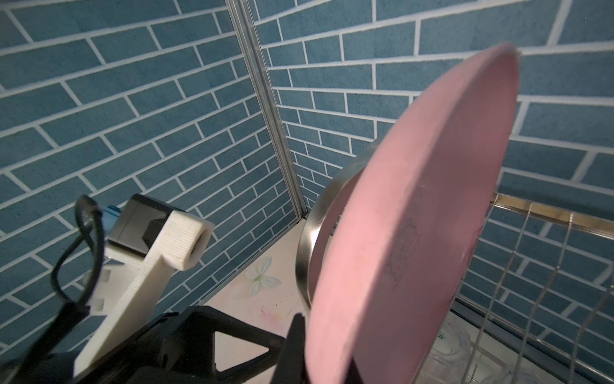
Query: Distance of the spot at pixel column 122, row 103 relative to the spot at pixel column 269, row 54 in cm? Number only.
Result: 30
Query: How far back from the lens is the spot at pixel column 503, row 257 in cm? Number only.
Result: 34
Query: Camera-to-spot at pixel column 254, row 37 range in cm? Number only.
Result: 48
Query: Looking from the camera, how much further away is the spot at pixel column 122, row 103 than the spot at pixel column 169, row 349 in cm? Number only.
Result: 26
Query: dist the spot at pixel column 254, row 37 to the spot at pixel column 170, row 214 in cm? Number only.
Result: 49
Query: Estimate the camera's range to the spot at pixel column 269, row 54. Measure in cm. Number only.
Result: 48
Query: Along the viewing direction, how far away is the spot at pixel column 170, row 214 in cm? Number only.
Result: 13
